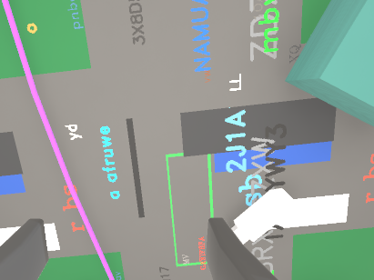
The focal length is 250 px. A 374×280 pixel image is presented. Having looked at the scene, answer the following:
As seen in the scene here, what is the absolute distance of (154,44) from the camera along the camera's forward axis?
5.55 inches

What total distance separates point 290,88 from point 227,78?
0.04 metres

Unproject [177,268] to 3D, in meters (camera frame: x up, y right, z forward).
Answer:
(-0.092, -0.008, 0.172)

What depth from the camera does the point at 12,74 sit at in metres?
0.13

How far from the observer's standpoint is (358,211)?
183mm

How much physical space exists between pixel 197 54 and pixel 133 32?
1.51 inches

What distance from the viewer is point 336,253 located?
7.38 inches

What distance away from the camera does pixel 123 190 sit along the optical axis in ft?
0.51

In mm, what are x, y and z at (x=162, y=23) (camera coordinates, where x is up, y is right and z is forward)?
(64, -15, 140)

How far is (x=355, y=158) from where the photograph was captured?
0.17 metres

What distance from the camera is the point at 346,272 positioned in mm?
192

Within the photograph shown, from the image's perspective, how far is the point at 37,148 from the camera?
0.14 m
